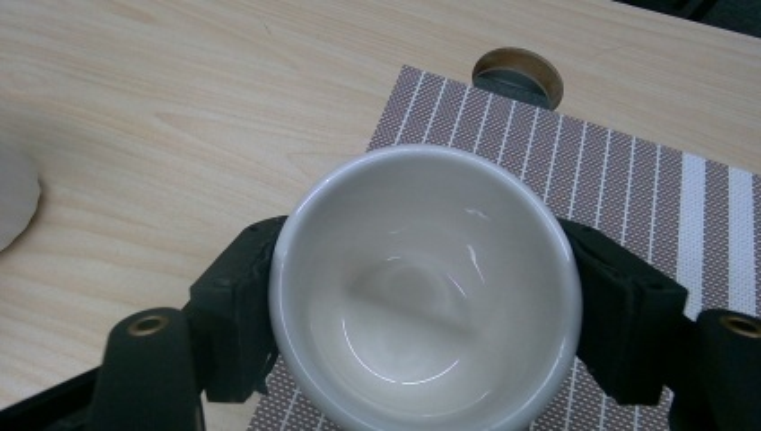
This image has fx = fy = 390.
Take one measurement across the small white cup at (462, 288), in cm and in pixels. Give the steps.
True size: about 6.3 cm
Edge pixels: (270, 288), (580, 288)
Size in pixels = 580 - 270 = 310 px
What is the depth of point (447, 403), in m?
0.09
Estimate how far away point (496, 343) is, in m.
0.09
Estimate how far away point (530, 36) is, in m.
0.23
